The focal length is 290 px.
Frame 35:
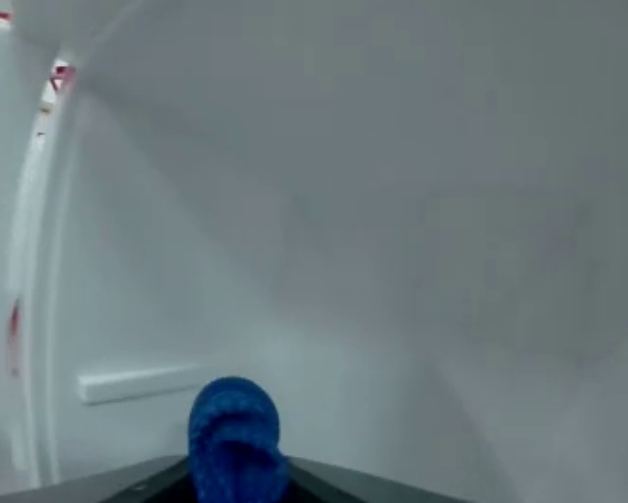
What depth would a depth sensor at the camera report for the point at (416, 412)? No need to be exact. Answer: 165 mm
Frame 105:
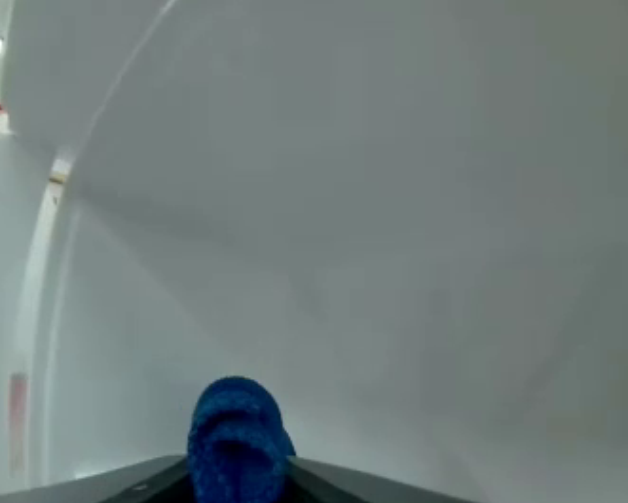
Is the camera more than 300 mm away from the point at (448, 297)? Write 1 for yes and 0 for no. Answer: 0
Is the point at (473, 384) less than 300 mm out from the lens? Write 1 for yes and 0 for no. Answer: 1
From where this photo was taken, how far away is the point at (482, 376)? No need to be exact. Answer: 136 mm
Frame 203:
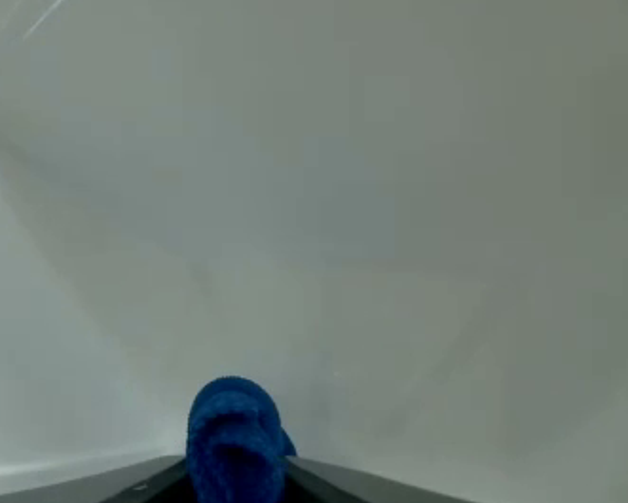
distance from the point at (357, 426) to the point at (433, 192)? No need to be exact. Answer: 133 mm
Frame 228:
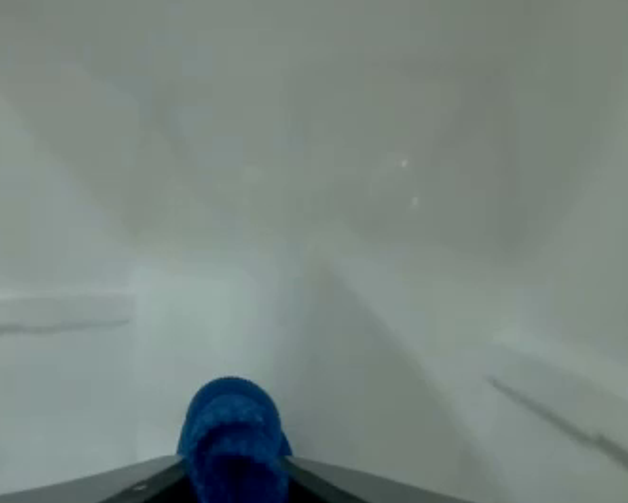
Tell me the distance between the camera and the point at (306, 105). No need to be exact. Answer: 149 mm
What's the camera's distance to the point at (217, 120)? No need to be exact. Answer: 154 mm
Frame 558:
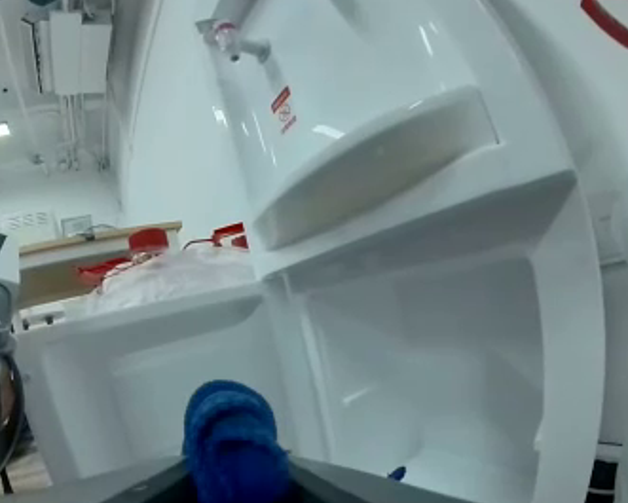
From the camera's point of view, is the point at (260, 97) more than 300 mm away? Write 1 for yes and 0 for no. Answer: 0
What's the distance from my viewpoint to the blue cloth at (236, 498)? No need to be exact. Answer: 65 mm
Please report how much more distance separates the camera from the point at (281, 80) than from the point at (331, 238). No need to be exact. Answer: 27 mm
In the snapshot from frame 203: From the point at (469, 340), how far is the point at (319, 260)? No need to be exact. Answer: 91 mm
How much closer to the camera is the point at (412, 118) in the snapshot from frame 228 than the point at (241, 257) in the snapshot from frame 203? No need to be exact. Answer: 34 mm
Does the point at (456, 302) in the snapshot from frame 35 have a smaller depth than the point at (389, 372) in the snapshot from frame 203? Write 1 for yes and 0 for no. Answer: 0
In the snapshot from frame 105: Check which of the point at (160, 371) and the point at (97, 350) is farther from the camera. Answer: the point at (160, 371)
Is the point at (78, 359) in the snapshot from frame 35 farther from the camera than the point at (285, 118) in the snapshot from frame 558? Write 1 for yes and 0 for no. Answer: 0
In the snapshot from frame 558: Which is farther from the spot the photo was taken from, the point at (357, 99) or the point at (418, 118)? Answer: the point at (357, 99)
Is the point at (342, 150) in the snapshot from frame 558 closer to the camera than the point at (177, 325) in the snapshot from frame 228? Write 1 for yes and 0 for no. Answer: 1
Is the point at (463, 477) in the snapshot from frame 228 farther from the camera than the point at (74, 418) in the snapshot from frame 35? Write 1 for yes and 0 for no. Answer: 1
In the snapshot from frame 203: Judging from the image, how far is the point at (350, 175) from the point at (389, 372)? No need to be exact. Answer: 112 mm
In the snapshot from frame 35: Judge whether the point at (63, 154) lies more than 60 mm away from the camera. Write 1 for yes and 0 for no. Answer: 1
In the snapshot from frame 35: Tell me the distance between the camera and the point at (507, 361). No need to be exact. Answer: 149 mm
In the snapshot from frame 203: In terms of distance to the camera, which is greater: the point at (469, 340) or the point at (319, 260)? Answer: the point at (319, 260)
